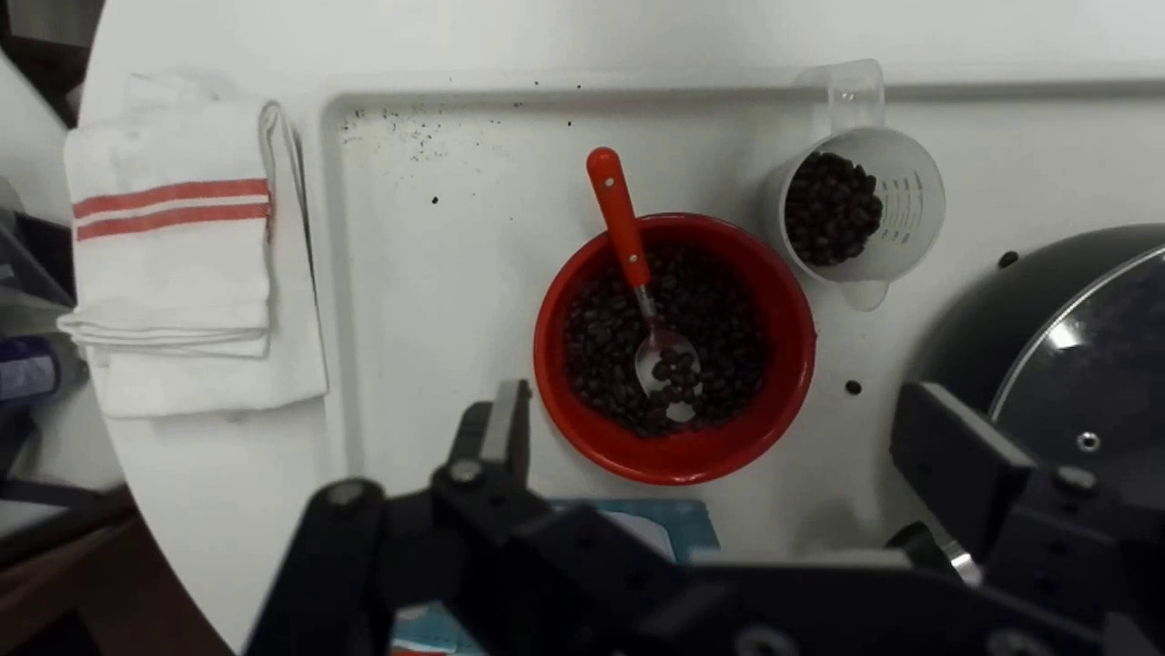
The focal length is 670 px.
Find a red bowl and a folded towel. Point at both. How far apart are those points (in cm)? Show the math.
Red bowl: at (673, 466), depth ≈ 40.4 cm
Folded towel: at (182, 264), depth ≈ 40.2 cm
Offset in the image plane ≈ 32.0 cm
Depth offset = 40.4 - 40.2 = 0.2 cm
Distance = sqrt(offset in the image plane^2 + depth offset^2) = sqrt(32.0^2 + 0.2^2) = 32.0 cm
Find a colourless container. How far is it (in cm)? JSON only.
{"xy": [915, 197], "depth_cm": 35.3}
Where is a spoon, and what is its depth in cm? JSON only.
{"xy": [622, 214], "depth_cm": 33.4}
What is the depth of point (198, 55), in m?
0.43
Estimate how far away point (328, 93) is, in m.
0.40
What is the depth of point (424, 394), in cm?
45.6
